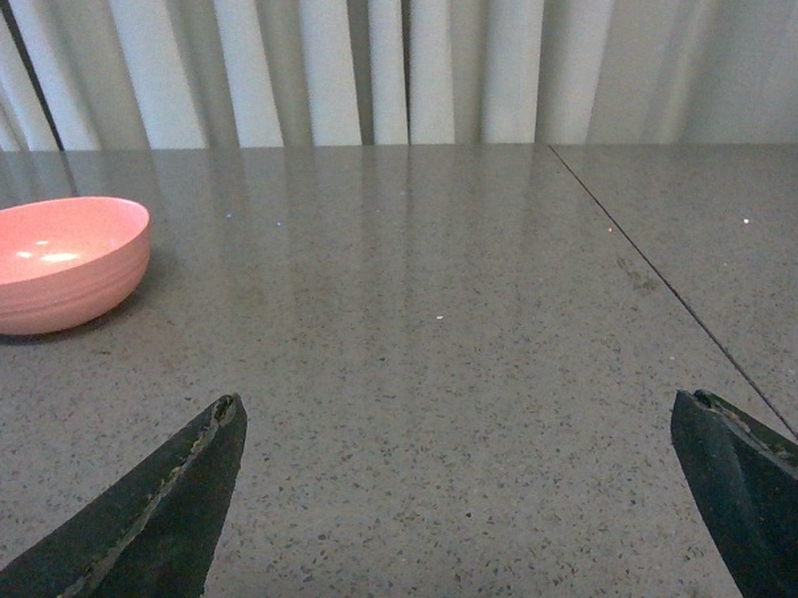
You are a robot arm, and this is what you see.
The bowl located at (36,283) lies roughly 27.5 centimetres from the fingertips.
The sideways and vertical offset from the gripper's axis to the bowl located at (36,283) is 20.5 centimetres left and 7.0 centimetres down.
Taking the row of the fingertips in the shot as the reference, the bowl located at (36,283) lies above it.
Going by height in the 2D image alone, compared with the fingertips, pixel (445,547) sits lower.
